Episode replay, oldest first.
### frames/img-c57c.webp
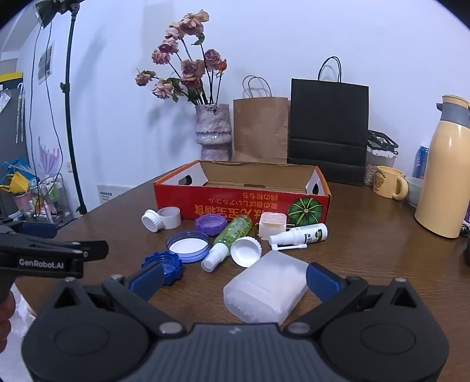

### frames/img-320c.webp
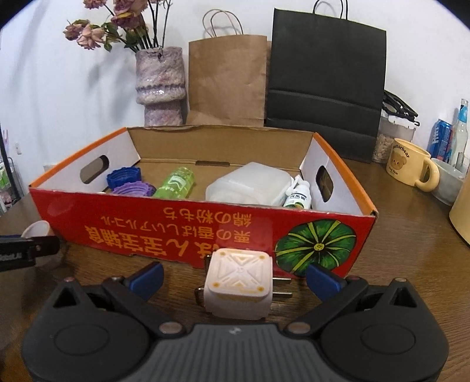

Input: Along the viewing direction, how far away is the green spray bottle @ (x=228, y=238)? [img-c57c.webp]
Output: Roughly 31.2 centimetres.
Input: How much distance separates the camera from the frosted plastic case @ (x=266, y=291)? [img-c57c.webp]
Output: It's roughly 19.7 centimetres from the lens.
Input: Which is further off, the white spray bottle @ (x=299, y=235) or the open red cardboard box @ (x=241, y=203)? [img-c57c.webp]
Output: The open red cardboard box is further away.
